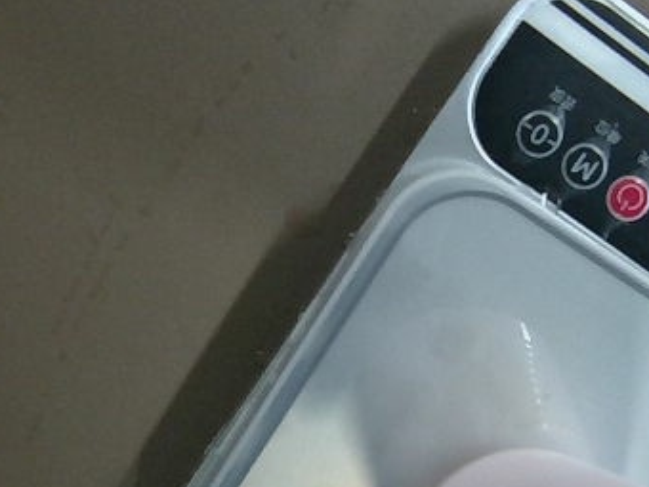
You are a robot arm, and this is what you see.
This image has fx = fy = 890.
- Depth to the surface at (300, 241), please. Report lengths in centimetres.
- roughly 24.3 cm
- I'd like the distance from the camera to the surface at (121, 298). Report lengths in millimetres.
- roughly 243 mm
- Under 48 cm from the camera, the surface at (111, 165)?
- yep
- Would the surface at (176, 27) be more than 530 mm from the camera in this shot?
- nope
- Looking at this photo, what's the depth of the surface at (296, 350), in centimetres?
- roughly 21.3 cm
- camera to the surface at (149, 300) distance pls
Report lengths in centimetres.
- roughly 24.3 cm
